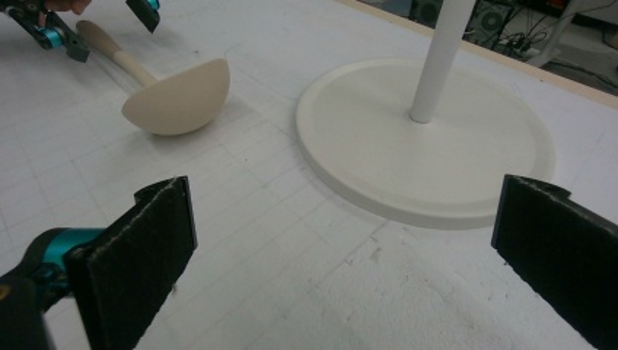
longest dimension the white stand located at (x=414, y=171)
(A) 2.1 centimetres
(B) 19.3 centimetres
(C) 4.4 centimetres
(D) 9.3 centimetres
B
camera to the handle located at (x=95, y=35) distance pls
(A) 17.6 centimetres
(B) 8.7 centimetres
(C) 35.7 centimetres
C
